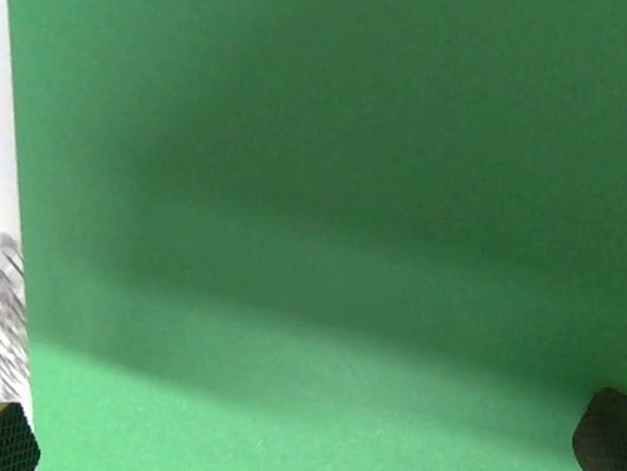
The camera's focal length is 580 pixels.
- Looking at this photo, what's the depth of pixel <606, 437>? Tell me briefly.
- The scene depth at pixel <606, 437> is 9.2 centimeters.
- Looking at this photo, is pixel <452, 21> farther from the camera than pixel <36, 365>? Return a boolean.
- False
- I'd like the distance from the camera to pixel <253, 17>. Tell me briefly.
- The scene depth at pixel <253, 17> is 9.0 centimeters.
